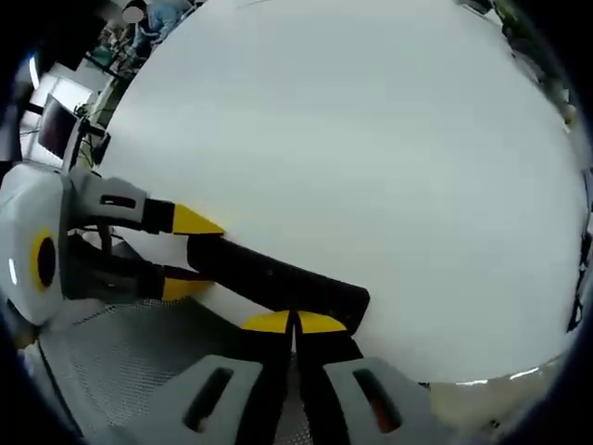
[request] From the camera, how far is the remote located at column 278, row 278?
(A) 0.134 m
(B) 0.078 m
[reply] (A) 0.134 m
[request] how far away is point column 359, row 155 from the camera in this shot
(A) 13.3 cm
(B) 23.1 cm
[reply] (A) 13.3 cm
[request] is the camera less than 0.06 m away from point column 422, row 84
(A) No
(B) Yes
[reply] (A) No
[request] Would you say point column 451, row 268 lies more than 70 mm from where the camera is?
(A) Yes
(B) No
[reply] (A) Yes
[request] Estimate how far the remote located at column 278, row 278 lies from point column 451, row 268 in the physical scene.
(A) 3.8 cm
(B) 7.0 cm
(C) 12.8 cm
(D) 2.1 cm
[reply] (C) 12.8 cm
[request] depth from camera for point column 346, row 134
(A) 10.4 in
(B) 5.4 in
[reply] (B) 5.4 in
